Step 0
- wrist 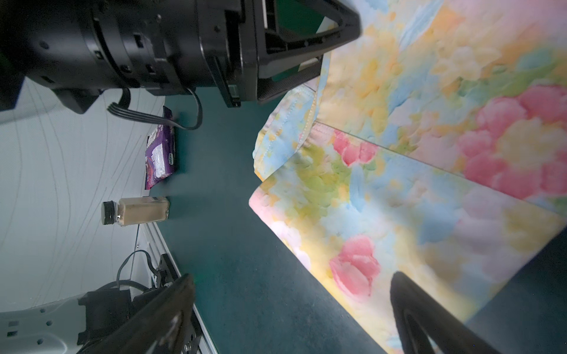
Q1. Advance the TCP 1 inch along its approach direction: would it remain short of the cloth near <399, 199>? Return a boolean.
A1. true

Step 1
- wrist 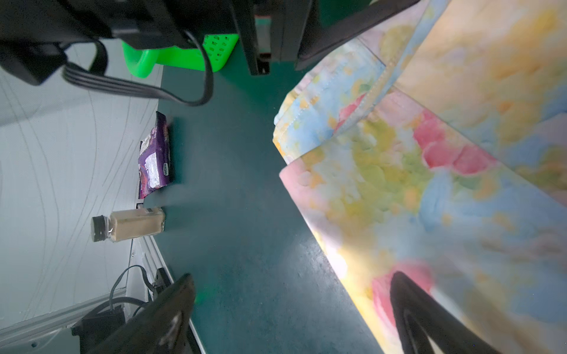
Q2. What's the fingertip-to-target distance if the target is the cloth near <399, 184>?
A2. It's 3.6 inches.

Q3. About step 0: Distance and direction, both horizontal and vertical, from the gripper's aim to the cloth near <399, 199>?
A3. 3.2 inches to the right and 0.3 inches up, then it's aligned.

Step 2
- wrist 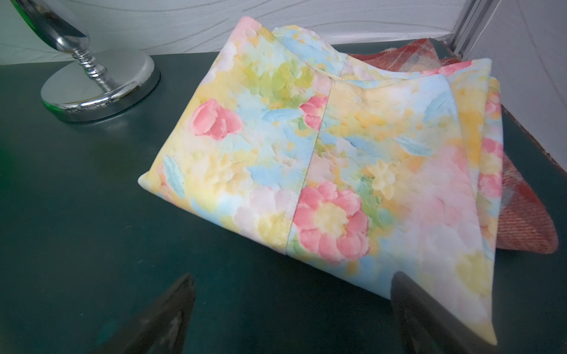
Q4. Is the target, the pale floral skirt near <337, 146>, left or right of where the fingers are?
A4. Going by the photo, right.

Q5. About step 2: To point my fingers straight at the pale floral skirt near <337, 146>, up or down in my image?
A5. Camera frame says up.

